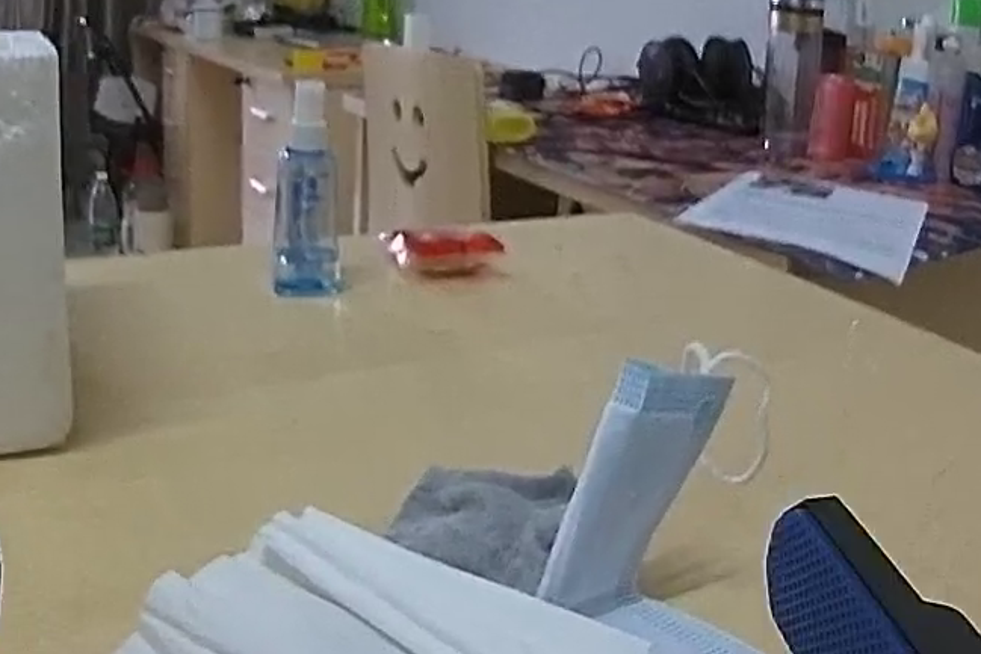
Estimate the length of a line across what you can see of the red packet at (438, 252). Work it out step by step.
Real size ≈ 7.8 cm
Opposite edges: (387, 252), (505, 252)
Size in pixels = 505 - 387 = 118 px
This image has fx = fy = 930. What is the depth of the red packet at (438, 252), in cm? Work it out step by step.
Depth = focal length · real size / size in pixels = 930 · 7.8 / 118 = 61.5 cm
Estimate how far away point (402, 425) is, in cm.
40.3
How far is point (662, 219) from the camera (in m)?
0.805
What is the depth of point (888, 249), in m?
0.706
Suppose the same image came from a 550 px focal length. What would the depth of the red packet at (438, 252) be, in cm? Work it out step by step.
Depth = focal length · real size / size in pixels = 550 · 7.8 / 118 = 36.4 cm
